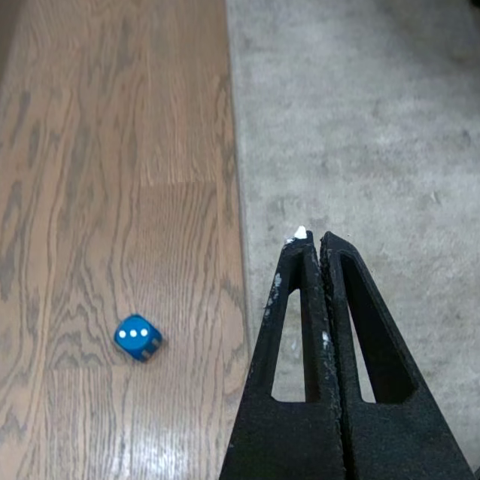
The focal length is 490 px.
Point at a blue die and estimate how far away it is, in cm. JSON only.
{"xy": [136, 335], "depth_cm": 65.6}
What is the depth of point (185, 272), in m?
0.748
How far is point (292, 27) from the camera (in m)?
0.940
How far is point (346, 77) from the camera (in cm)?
88.8
